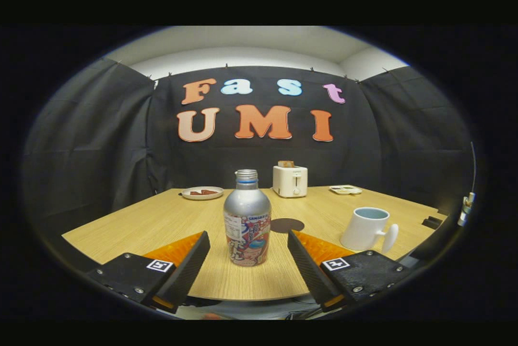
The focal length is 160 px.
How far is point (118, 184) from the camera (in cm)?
76.6
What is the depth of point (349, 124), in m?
0.841
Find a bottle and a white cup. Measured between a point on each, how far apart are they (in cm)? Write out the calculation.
Bottle: pixel (247, 208), depth ~ 18.8 cm
White cup: pixel (362, 233), depth ~ 19.5 cm
Offset in the image plane ~ 21.0 cm
Depth offset = 19.5 - 18.8 = 0.7 cm
Straight-line distance = sqrt(offset in the image plane**2 + depth offset**2) = sqrt(21.0**2 + 0.7**2) = 21.0 cm
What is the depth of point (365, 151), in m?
0.851
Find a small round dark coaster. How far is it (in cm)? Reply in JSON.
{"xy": [281, 225], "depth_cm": 36.1}
